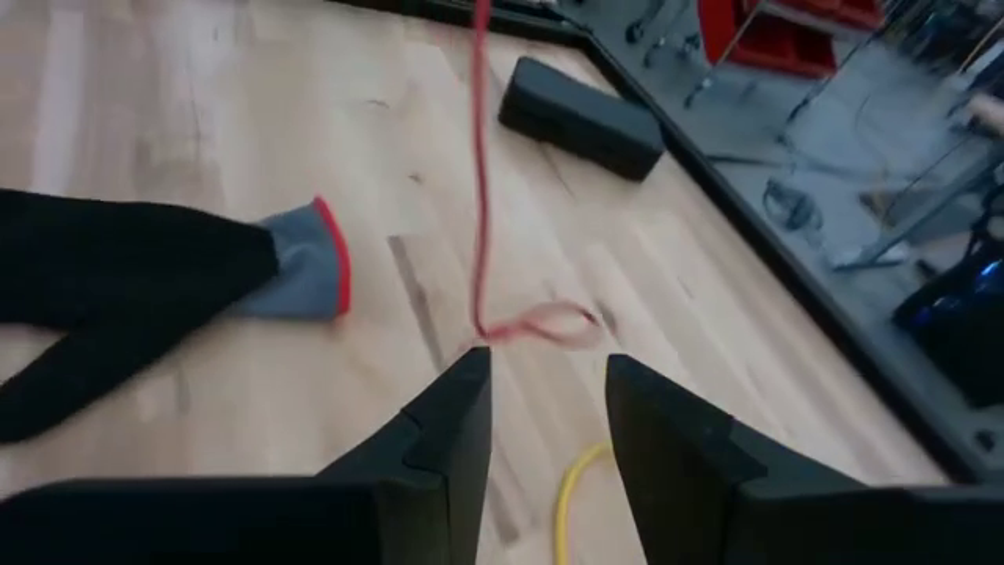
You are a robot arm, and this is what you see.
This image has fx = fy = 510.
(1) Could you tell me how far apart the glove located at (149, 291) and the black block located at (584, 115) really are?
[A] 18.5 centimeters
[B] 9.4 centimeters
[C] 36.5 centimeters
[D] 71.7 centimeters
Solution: [C]
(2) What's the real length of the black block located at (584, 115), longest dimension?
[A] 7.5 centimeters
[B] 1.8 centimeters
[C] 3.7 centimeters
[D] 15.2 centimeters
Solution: [D]
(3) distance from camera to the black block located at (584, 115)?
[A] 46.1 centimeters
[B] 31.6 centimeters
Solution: [A]
